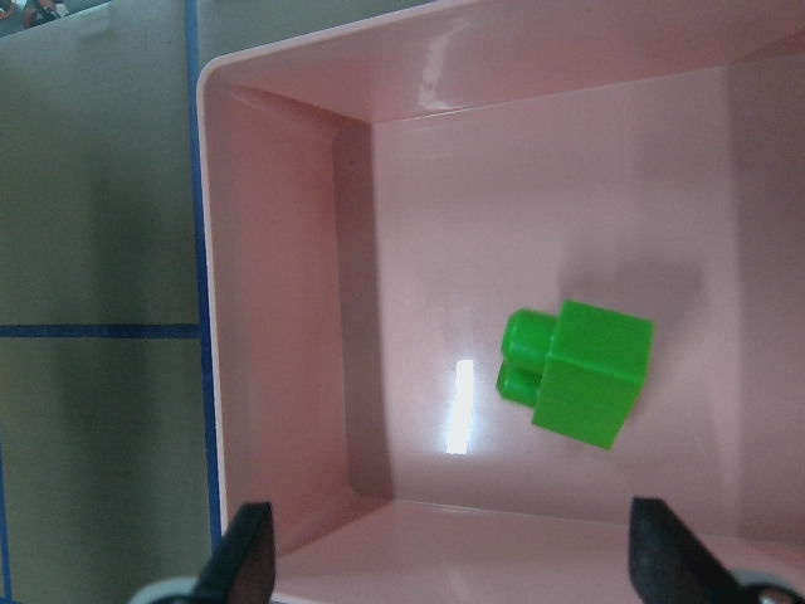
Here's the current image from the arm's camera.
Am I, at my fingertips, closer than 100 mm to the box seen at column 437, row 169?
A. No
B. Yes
A
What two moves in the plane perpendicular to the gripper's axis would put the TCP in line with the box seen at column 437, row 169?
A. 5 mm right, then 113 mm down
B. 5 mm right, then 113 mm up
B
